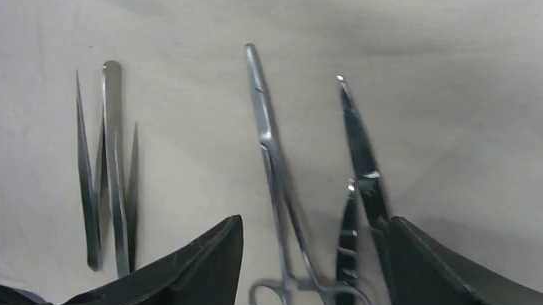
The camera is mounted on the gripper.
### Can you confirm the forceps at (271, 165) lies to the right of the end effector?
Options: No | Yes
No

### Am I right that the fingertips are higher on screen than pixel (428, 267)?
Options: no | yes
yes

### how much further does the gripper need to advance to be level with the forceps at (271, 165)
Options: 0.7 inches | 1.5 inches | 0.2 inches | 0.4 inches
1.5 inches

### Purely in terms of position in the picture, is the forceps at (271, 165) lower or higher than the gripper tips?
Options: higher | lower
higher

